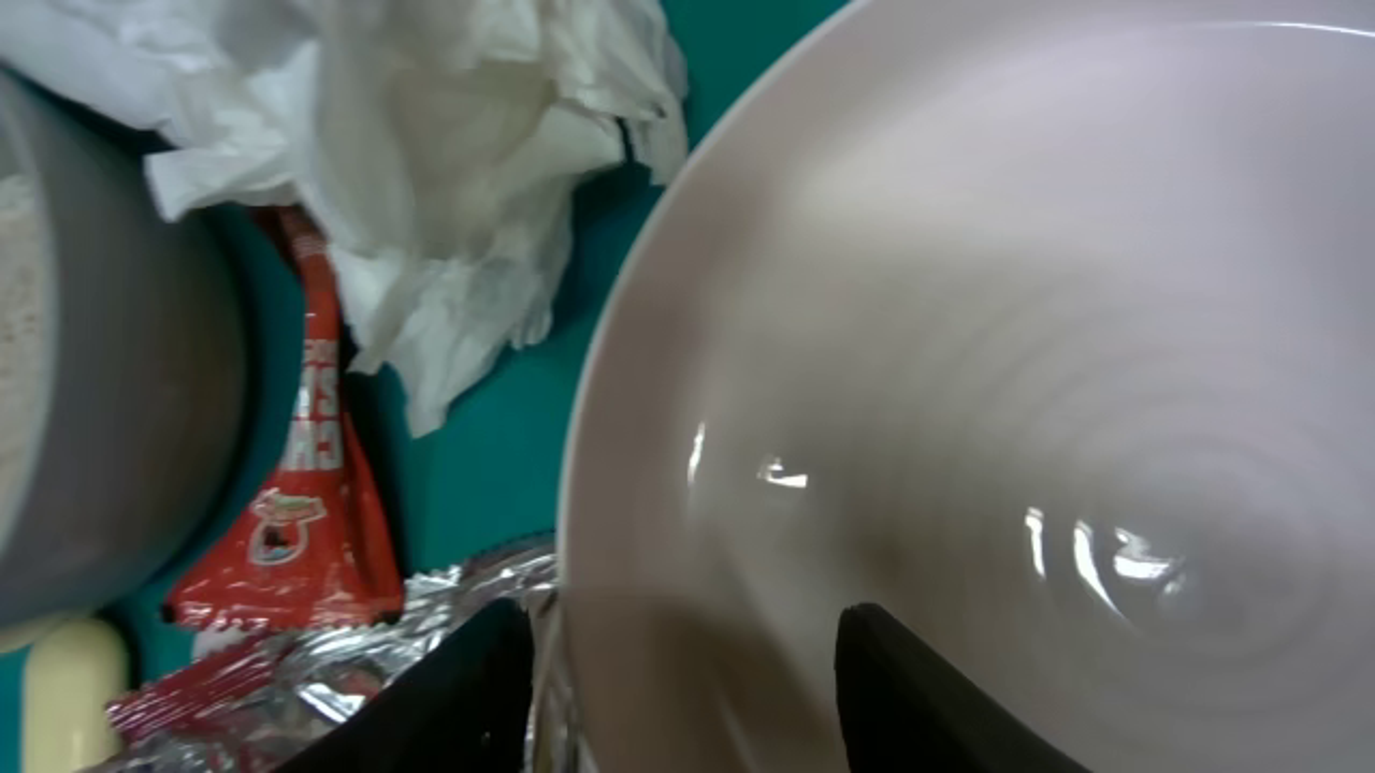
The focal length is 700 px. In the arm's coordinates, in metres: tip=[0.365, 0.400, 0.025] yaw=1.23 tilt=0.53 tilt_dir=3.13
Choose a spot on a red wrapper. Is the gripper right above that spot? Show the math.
Red wrapper: at (297, 570)
Where the gripper would land: (704, 603)
Error right in the picture ≈ -0.069 m
Error up in the picture ≈ 0.004 m
Picture right, in the arm's axes = (cos(yaw), sin(yaw)) = (cos(1.23), sin(1.23)) = (0.334, 0.942)
Picture up, in the arm's axes = (-sin(yaw), cos(yaw)) = (-0.942, 0.334)
Move = error right × picture right + error up × picture up = -0.069 × (0.334, 0.942) + 0.004 × (-0.942, 0.334) = (-0.027, -0.064) m
Goal = tip + move = (0.365, 0.400) + (-0.027, -0.064) = (0.338, 0.336) m
Length of the move = √((-0.027)² + (-0.064)²) = 0.069 m
Lined up (within 0.02 m)? 0.069 ≥ 0.02, so no
